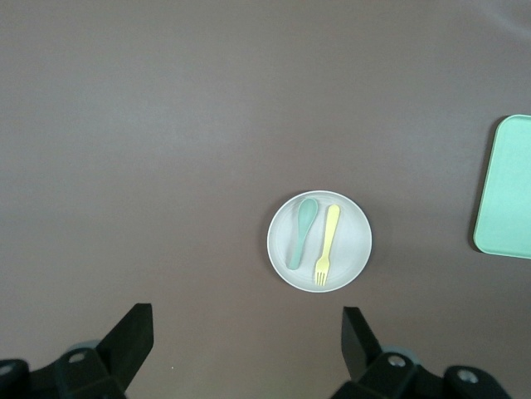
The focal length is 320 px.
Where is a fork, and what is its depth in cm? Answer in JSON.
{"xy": [327, 245], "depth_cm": 62.9}
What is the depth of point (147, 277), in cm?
65.2
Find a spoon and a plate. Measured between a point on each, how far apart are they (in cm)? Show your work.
Spoon: pixel (299, 233), depth ~ 62.8 cm
Plate: pixel (356, 242), depth ~ 63.1 cm
Offset in the image plane ~ 11.3 cm
Depth offset = 63.1 - 62.8 = 0.3 cm
Straight-line distance = sqrt(offset in the image plane**2 + depth offset**2) = sqrt(11.3**2 + 0.3**2) = 11.3 cm
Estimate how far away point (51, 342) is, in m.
0.67
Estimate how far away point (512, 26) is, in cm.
58.0
